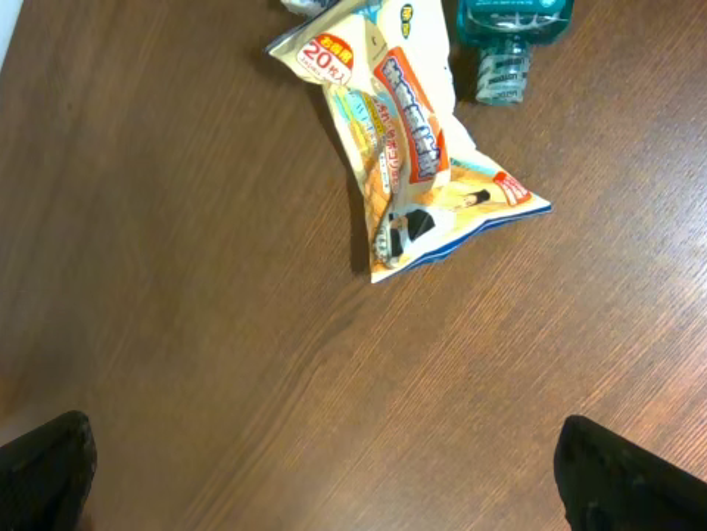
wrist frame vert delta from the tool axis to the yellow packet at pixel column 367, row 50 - up 7 cm
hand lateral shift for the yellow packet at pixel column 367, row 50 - right 3 cm
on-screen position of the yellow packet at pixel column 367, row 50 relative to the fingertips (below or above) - above
